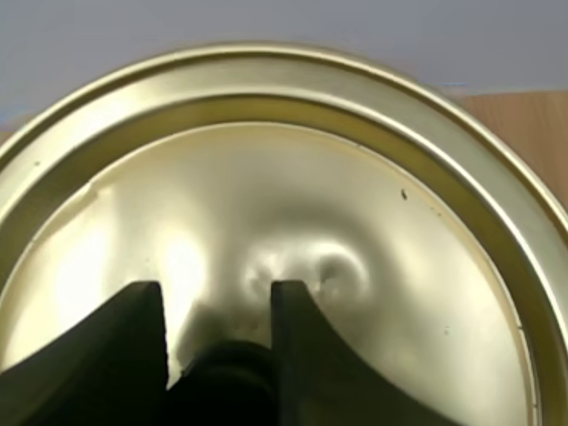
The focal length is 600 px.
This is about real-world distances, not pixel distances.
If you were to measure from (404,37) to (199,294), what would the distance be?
0.838ft

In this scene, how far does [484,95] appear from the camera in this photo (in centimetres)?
39.7

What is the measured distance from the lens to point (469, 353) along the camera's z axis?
13.9 cm

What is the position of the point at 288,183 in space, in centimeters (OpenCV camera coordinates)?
(0.1, -0.8, 15.0)

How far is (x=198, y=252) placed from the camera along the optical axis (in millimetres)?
151

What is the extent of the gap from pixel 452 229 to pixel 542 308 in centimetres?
2.6

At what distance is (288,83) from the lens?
0.472 feet

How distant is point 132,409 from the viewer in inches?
4.09

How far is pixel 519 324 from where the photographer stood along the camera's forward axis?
137 mm

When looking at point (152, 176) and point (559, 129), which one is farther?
point (559, 129)

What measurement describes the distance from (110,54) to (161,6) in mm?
61

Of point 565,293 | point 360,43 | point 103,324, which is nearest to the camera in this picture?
point 103,324

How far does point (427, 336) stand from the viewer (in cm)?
14.2

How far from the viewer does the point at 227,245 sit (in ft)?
0.49

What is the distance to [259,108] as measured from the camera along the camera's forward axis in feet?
0.49

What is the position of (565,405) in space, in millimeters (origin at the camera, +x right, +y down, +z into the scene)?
(59, 40, 129)

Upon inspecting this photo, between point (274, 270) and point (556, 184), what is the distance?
0.27 metres

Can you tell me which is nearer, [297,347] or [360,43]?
[297,347]

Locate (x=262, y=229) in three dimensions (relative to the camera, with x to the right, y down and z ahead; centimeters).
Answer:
(-0.5, 0.4, 15.0)

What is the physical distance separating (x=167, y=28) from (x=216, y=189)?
0.23 m

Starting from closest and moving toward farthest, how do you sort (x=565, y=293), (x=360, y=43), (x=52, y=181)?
(x=565, y=293), (x=52, y=181), (x=360, y=43)

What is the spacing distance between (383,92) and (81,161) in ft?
0.26

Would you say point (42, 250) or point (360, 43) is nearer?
point (42, 250)
